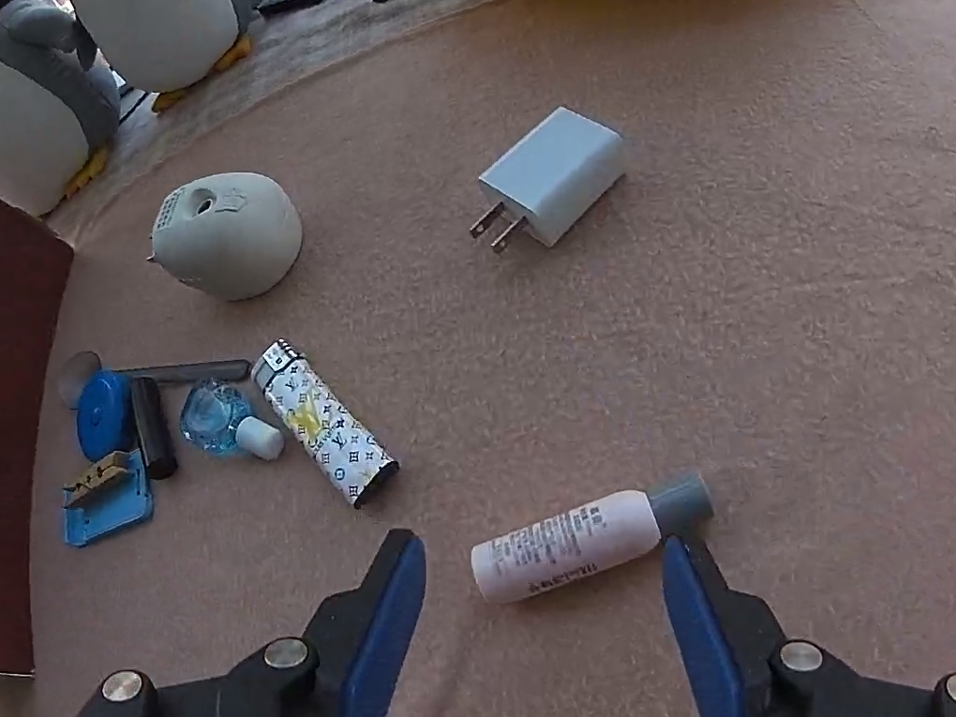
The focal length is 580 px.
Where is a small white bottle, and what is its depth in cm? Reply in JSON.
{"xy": [576, 549], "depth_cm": 15.4}
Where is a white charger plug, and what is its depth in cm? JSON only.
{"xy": [559, 176], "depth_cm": 19.1}
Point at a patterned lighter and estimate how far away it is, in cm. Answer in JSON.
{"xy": [328, 427], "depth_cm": 19.6}
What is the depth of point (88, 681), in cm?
20.1
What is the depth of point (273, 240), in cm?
22.3
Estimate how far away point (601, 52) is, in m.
0.24
